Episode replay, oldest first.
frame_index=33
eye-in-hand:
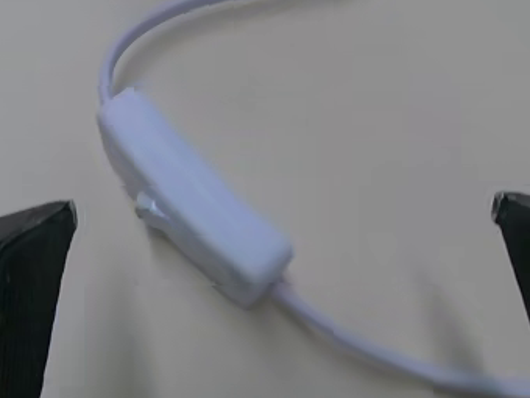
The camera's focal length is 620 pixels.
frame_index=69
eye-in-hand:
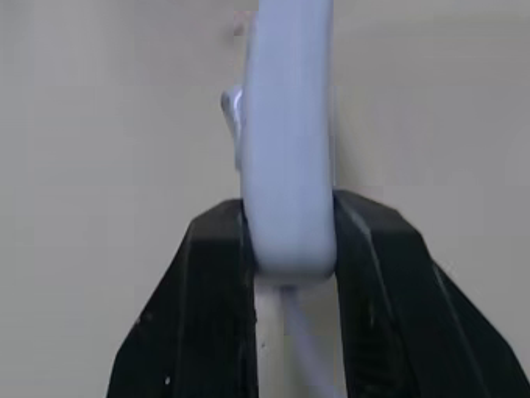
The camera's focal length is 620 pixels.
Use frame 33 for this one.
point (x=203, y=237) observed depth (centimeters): 14.2
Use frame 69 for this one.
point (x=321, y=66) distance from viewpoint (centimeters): 10.0
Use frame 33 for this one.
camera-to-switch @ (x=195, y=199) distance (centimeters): 14.4
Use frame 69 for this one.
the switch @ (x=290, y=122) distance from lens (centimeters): 9.5
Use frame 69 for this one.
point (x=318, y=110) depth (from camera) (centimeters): 9.6
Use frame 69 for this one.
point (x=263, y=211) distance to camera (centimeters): 8.9
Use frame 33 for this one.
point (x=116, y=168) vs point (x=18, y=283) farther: point (x=116, y=168)
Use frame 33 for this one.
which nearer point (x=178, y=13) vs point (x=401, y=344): point (x=401, y=344)
